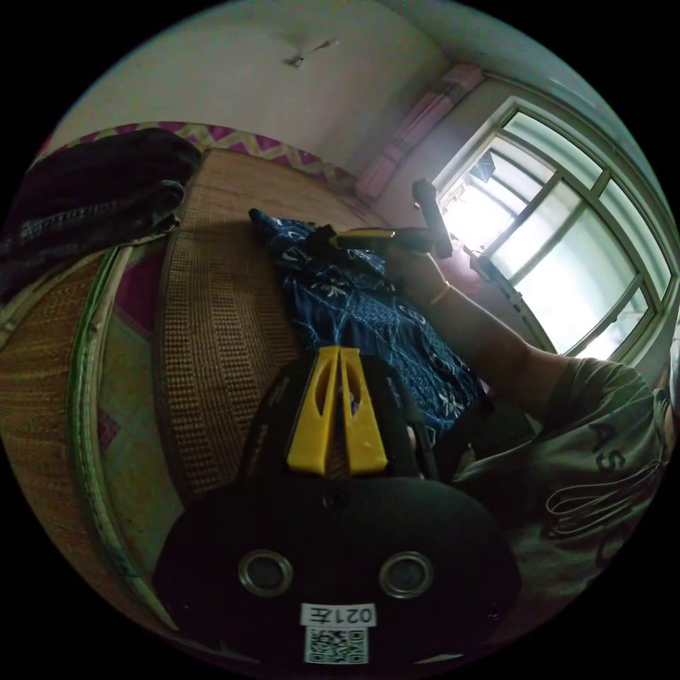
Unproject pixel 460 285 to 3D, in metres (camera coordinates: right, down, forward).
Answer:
(0.882, -0.449, 1.324)

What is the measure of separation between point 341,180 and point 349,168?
202 millimetres

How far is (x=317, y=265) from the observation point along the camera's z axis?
48.4 centimetres

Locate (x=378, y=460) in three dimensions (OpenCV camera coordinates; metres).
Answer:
(0.012, 0.040, 0.062)

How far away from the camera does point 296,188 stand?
1098 millimetres

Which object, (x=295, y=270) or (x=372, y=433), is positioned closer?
(x=372, y=433)

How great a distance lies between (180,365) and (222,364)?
6.2 cm

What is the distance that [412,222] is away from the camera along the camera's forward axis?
189.4 centimetres

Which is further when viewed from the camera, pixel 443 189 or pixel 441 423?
pixel 443 189

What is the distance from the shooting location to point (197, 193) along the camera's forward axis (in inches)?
18.28

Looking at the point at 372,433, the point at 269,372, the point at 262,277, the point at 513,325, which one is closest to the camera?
the point at 372,433

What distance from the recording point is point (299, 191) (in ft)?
3.523

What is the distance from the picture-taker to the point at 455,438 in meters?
0.441

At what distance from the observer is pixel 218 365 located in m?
0.255

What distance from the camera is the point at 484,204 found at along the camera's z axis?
1606mm

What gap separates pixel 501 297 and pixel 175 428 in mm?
2133

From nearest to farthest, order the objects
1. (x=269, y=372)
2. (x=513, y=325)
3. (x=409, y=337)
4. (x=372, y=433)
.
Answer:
(x=372, y=433) < (x=269, y=372) < (x=409, y=337) < (x=513, y=325)

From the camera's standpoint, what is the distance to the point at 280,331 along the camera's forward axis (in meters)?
0.359

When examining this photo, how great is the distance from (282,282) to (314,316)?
111mm

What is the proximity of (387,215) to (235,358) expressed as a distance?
246.2 cm

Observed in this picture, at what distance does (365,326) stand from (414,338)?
0.203 meters

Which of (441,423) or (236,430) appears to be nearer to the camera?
(236,430)

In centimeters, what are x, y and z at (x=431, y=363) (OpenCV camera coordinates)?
(26.9, 5.5, 57.9)
